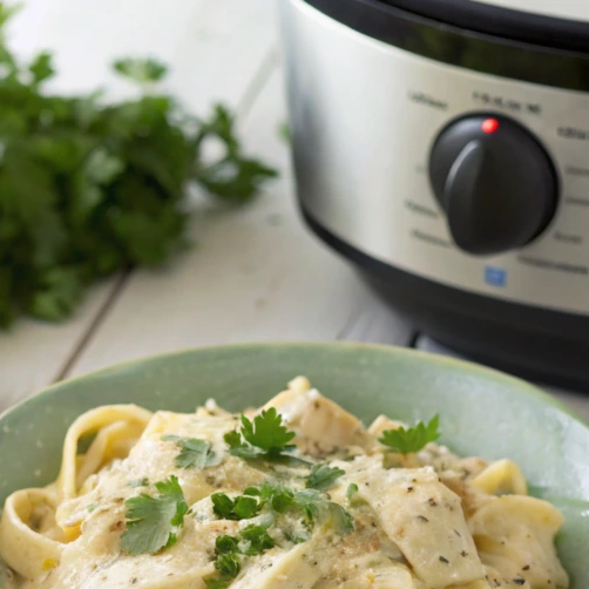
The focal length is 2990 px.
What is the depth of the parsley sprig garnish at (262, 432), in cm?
92.4
